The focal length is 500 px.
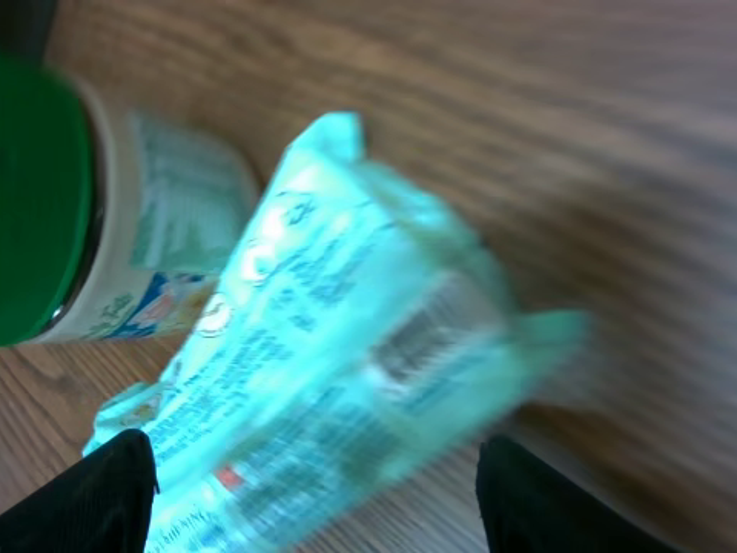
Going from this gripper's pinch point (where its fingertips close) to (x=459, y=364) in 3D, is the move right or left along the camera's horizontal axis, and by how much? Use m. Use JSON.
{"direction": "right", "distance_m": 0.028}

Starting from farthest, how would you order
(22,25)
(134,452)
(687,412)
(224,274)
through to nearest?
(22,25), (224,274), (687,412), (134,452)

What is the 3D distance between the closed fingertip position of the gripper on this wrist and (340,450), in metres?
0.02

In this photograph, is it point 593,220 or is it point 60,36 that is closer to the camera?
point 593,220

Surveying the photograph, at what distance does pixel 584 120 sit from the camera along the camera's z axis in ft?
0.38

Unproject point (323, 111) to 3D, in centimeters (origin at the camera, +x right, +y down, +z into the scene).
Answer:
(-1.4, -4.9, 14.7)

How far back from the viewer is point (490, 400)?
0.11m

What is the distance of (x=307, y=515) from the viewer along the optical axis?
0.12m

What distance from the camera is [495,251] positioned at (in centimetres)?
12.3

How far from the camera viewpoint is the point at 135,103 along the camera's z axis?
186mm

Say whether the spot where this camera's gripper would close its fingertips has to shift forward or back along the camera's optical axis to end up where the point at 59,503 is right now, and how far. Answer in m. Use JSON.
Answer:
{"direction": "back", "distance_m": 0.033}

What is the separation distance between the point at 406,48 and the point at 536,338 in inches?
3.30

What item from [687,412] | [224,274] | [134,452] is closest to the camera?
[134,452]

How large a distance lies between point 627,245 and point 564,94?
1.47 inches

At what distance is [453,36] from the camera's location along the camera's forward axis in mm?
132

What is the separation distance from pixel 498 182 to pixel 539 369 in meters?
0.04

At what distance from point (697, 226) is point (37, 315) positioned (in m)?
0.14

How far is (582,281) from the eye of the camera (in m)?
0.12

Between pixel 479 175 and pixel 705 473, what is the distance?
0.08m

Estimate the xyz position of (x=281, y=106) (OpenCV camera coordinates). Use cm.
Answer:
(-2.7, -5.3, 15.5)

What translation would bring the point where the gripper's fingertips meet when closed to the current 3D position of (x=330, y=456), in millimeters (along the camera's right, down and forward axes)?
(1, 7, 20)

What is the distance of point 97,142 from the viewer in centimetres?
10.1

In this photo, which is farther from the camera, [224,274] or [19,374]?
[19,374]

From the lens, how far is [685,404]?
106 millimetres

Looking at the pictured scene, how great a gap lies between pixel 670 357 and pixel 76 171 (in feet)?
0.41

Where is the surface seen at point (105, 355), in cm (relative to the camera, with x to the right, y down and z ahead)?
(-10.3, 3.1, 18.5)

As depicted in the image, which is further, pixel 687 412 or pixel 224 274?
pixel 224 274
